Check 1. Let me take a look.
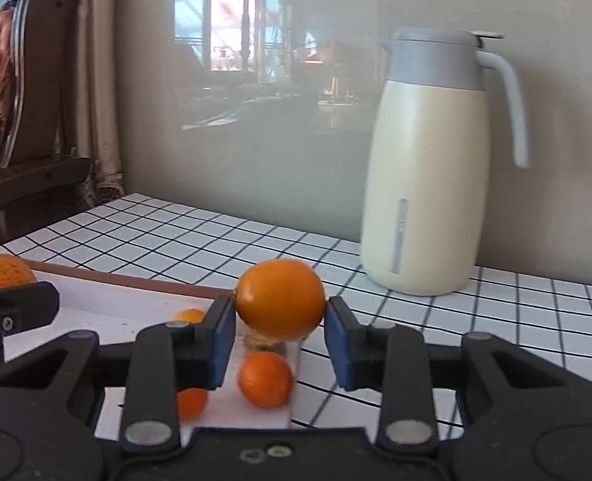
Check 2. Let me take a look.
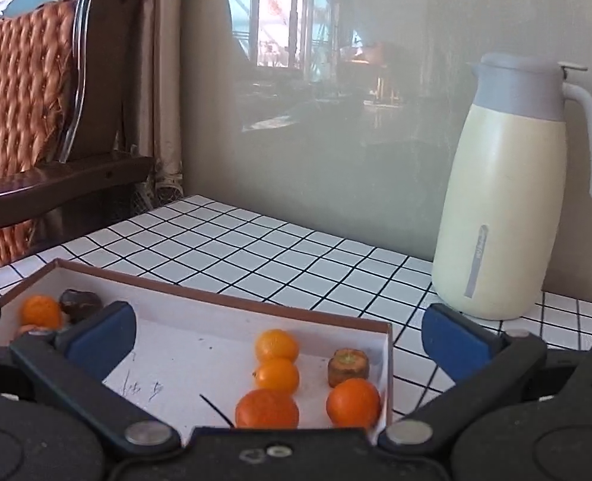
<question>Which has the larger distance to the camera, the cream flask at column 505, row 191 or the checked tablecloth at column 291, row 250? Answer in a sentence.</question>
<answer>The checked tablecloth is the more distant one.</answer>
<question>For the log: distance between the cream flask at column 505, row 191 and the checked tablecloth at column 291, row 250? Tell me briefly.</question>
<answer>Somewhere around 28.5 cm.</answer>
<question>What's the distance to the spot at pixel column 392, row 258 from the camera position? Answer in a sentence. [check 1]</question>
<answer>The spot at pixel column 392, row 258 sits about 44.8 cm away.</answer>
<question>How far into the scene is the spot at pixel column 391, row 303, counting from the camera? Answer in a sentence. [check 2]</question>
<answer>It's roughly 47.4 cm from the lens.</answer>
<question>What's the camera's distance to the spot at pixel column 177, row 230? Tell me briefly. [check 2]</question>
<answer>Roughly 61.6 cm.</answer>
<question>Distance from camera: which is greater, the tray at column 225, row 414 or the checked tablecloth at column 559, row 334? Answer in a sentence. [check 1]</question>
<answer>The checked tablecloth is the more distant one.</answer>
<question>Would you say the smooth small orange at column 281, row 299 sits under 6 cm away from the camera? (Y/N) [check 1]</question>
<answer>N</answer>
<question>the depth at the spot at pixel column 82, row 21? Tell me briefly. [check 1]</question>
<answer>Around 64.2 cm.</answer>
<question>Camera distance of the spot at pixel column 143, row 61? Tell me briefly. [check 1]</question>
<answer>Estimated at 68.8 cm.</answer>
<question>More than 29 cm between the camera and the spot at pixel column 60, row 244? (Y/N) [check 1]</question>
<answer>Y</answer>
